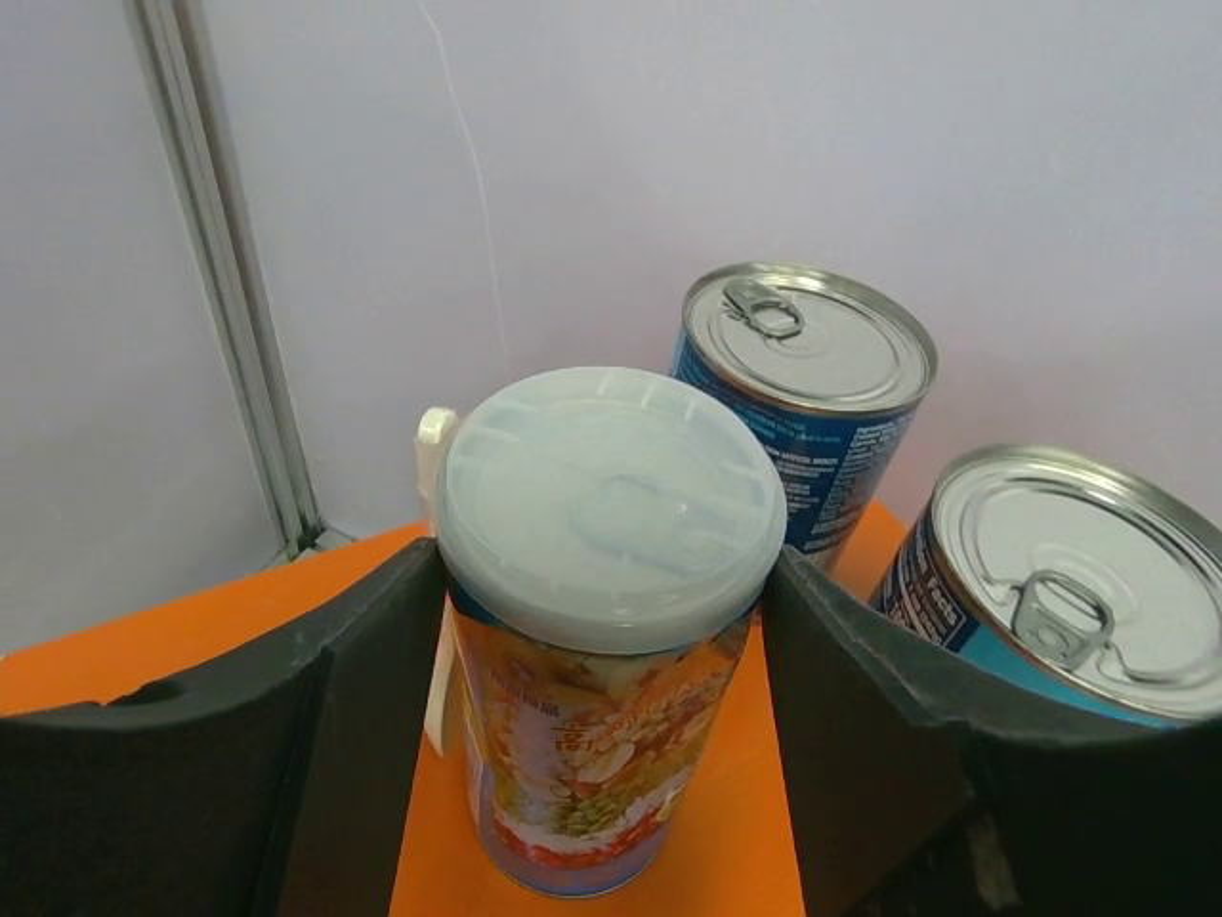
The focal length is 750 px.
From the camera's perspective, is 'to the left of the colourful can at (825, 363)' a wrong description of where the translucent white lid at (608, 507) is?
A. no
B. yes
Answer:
A
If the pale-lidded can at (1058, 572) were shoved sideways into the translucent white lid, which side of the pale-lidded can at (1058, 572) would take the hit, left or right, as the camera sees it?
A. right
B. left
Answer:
B
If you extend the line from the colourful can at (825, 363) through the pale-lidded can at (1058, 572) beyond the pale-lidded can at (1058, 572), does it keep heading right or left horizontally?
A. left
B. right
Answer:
B
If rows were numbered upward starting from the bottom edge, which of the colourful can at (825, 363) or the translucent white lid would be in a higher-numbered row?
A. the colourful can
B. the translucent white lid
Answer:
A
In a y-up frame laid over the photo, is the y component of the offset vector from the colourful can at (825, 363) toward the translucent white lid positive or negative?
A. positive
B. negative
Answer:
B
